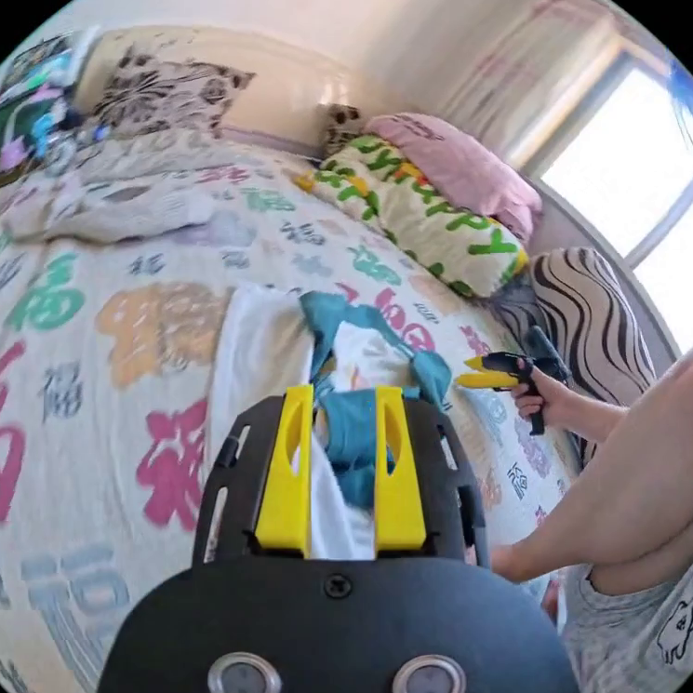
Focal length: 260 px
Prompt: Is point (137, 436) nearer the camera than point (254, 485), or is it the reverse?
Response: point (254, 485)

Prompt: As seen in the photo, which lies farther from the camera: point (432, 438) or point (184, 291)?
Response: point (184, 291)

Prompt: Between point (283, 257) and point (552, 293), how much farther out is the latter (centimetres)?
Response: 17.3 cm

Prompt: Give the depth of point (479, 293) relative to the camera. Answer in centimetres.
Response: 70.0 cm

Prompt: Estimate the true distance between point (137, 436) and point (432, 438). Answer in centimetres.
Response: 24.5 cm

